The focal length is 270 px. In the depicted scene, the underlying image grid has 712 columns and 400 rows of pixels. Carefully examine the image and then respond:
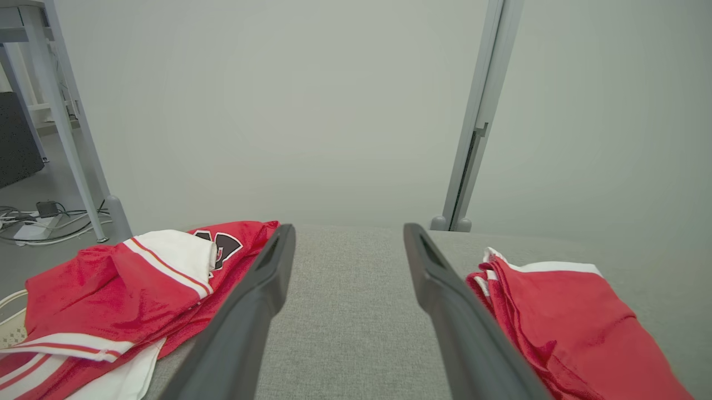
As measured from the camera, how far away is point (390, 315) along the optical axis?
0.897 ft

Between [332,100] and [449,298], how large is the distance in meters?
0.656

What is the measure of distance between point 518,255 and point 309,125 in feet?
1.752

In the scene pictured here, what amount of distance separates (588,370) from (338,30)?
0.682 m

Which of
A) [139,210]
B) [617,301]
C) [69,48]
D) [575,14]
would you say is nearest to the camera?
[617,301]

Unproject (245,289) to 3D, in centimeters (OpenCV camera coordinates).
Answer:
(-3.0, 2.0, 7.3)

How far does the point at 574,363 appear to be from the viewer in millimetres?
185

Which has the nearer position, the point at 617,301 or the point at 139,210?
the point at 617,301

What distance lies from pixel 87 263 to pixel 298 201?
0.503 metres

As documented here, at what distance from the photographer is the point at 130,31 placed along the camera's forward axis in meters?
0.586

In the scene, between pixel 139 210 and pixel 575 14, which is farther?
pixel 139 210

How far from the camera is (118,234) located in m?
0.818

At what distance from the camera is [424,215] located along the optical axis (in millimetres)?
787

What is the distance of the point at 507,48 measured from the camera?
58.9cm

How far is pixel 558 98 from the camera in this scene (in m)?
0.627

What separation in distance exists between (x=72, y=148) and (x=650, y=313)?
1409mm

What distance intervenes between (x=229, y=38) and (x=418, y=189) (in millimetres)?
582

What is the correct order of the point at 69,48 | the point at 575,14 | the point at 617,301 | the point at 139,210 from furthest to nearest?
1. the point at 139,210
2. the point at 69,48
3. the point at 575,14
4. the point at 617,301

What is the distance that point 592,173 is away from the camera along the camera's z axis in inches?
27.77

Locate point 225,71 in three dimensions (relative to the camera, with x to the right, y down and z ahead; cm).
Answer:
(-30.9, -33.4, 62.6)

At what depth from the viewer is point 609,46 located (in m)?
0.572

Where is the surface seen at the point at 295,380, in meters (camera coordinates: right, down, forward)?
(-0.049, 0.131, 0.212)

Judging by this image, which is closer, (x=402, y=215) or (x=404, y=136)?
(x=404, y=136)
